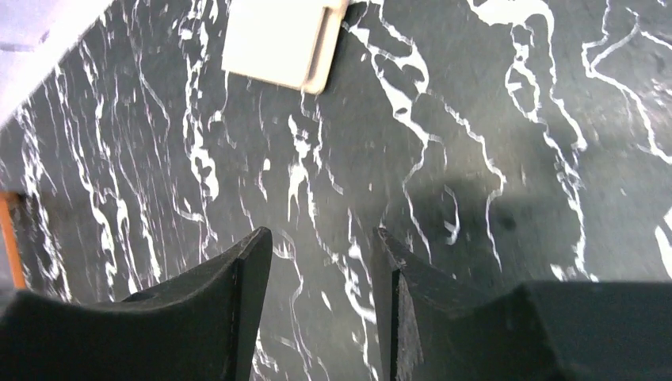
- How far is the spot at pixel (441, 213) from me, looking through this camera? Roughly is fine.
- 0.17m
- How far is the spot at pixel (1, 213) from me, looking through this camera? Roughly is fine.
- 0.42m
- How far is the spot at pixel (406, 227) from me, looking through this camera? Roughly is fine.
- 0.18m
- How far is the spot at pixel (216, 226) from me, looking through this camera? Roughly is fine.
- 0.26m
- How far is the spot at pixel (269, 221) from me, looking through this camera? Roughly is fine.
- 0.23m
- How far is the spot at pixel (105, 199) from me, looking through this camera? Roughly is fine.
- 0.34m
